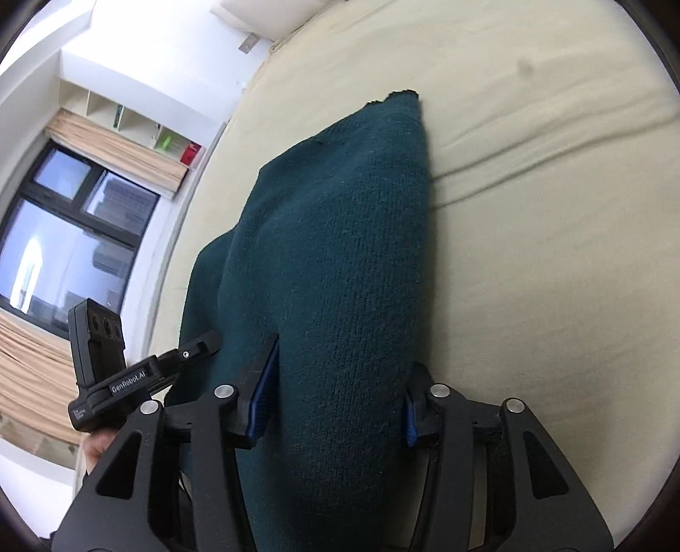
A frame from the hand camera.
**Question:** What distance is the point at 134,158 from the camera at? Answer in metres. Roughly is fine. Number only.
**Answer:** 1.71

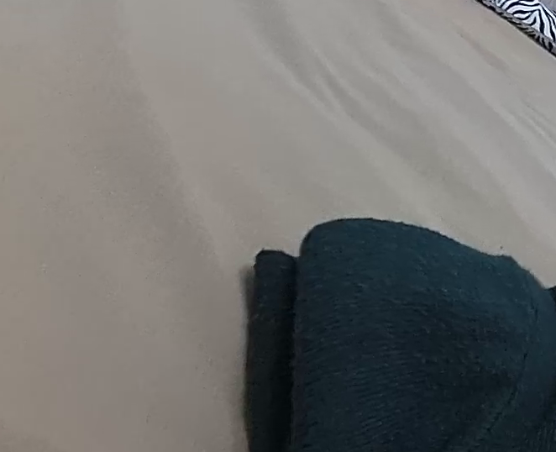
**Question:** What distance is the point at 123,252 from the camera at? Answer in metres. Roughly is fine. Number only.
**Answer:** 0.16

